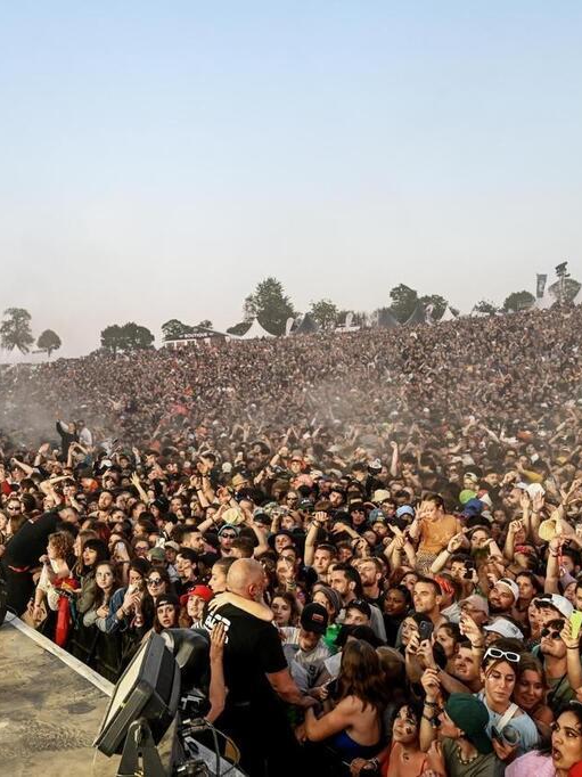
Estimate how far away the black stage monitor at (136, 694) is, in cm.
150.9
